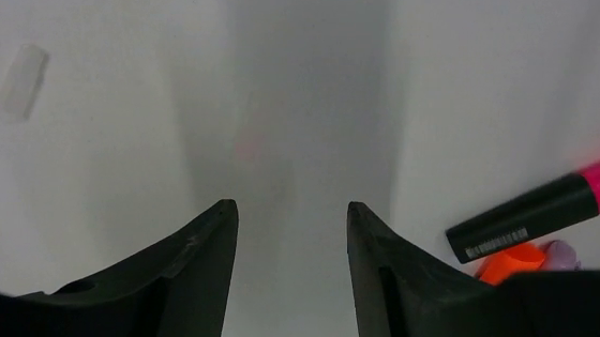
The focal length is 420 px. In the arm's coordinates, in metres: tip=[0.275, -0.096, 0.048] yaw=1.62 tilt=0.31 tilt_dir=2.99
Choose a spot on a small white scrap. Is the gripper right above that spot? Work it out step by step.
Small white scrap: pixel (15, 103)
Going straight down, the gripper lands at: (287, 145)
Gap right in the picture: about -0.110 m
Gap up in the picture: about 0.026 m
Picture right, in the arm's axes = (cos(yaw), sin(yaw)) = (cos(1.62), sin(1.62)) = (-0.049, 0.999)
Picture up, in the arm's axes = (-sin(yaw), cos(yaw)) = (-0.999, -0.049)
Move = gap right * picture right + gap up * picture up = -0.110 * (-0.049, 0.999) + 0.026 * (-0.999, -0.049) = (-0.021, -0.111) m
Target = tip + move = (0.275, -0.096) + (-0.021, -0.111) = (0.254, -0.207) m
Distance to move = sqrt((-0.021)^2 + (-0.111)^2) = 0.113 m
Lined up (within 0.02 m)? 0.113 >= 0.02, so no
